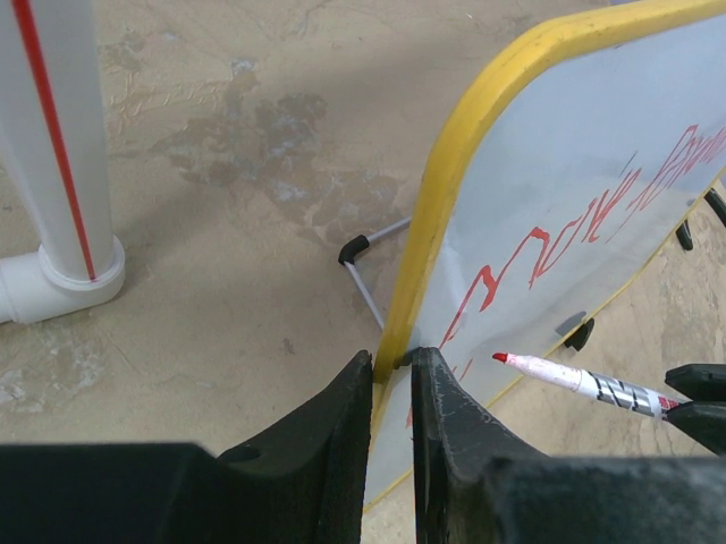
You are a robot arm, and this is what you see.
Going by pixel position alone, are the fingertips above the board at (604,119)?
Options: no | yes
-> no
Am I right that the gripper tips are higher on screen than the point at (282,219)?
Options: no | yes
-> no
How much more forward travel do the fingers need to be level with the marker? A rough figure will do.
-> 12 mm
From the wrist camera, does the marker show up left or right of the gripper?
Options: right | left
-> right
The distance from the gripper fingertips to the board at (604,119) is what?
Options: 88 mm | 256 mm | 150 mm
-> 88 mm
